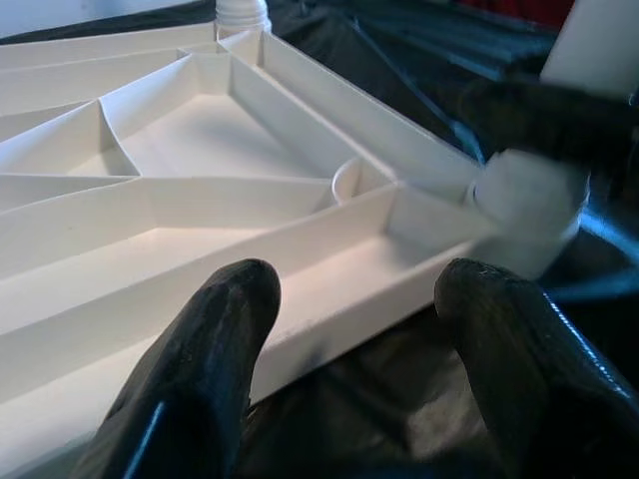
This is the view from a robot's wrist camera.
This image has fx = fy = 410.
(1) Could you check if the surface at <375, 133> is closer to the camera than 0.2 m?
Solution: Nope.
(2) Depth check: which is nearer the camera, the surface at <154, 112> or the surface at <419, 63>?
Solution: The surface at <154, 112> is closest.
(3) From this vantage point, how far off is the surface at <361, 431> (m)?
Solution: The surface at <361, 431> sits about 0.156 m away.
